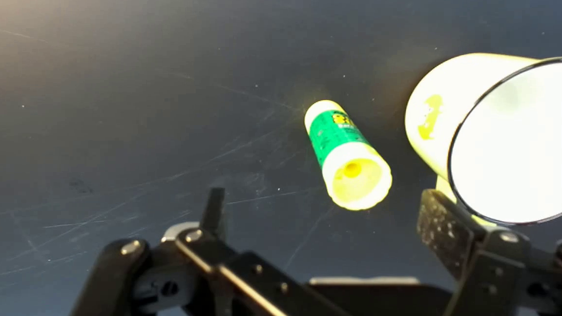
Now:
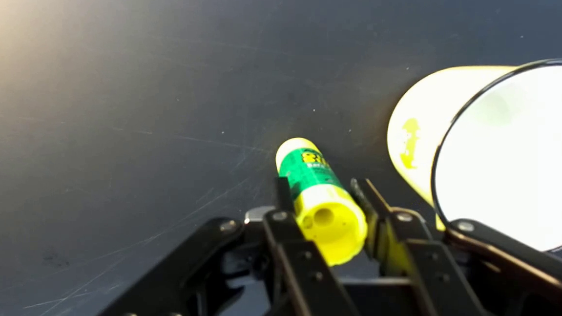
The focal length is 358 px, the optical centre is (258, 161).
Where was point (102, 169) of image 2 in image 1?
[137, 106]
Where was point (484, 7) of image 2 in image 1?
[515, 1]
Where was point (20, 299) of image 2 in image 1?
[42, 219]
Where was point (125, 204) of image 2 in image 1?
[154, 142]
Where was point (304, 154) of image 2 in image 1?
[334, 115]
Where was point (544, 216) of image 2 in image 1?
[534, 192]
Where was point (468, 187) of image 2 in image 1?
[471, 163]
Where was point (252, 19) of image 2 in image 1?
out of view
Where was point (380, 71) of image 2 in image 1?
[411, 47]
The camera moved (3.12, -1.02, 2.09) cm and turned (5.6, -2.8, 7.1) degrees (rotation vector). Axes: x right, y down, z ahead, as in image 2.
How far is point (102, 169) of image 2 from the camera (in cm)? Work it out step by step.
Same point in image 1: (137, 106)
Lens distortion: small
With the camera's turn undone = (137, 106) rotated by (-5.6, 2.8, -7.1) degrees = (153, 156)
Parallax in x = 153 - 102 = 51 px
Pixels from centre = 153 - 258 = -105 px
Depth = (focal length * move right - pixels from centre * move ahead) / parallax = (358 * 3.12 - (-105) * 2.09) / 51 = (1116.96 - (-219.45)) / 51 = 1336.41 / 51 = 26.2 cm
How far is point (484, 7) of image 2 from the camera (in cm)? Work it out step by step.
Same point in image 1: (515, 1)
Lens distortion: small
With the camera's turn undone = (515, 1) rotated by (-5.6, 2.8, -7.1) degrees = (511, 6)
Parallax in x = 511 - 484 = 27 px
Pixels from centre = 511 - 258 = 253 px
Depth = (focal length * move right - pixels from centre * move ahead) / parallax = (358 * 3.12 - 253 * 2.09) / 27 = (1116.96 - 528.77) / 27 = 588.19 / 27 = 21.8 cm
